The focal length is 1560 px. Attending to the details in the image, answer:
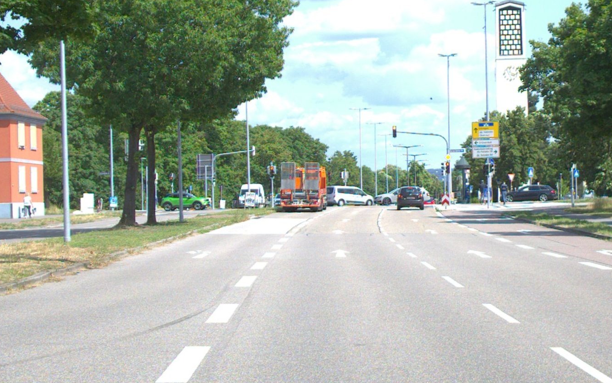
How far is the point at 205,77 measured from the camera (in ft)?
207

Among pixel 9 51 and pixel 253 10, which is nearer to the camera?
pixel 9 51

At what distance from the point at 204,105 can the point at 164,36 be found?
5826 millimetres

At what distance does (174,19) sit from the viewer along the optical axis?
58184mm

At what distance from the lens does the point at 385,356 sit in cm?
1417

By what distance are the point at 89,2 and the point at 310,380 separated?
21.1m

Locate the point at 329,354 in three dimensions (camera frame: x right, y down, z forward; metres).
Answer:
(0.22, 1.50, 14.53)

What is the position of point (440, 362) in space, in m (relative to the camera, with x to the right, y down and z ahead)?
(1.19, 1.50, 13.81)

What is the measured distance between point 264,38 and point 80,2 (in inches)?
1091

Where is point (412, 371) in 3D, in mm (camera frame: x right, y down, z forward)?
(903, 1508, 13175)

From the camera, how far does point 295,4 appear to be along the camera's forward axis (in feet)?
200

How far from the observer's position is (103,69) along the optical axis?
60661mm

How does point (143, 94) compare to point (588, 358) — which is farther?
point (143, 94)

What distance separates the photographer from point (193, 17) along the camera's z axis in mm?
57175

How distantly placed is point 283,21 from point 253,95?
132 inches

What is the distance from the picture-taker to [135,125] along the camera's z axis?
59.8 m

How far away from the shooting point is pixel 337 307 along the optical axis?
20216mm

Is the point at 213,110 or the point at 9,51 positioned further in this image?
the point at 213,110

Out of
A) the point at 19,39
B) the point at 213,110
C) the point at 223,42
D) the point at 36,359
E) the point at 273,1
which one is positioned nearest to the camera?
the point at 36,359

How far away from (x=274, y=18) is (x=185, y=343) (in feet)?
155

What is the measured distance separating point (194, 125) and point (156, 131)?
9.27 meters

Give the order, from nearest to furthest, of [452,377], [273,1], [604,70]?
1. [452,377]
2. [273,1]
3. [604,70]

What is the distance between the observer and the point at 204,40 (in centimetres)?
5882
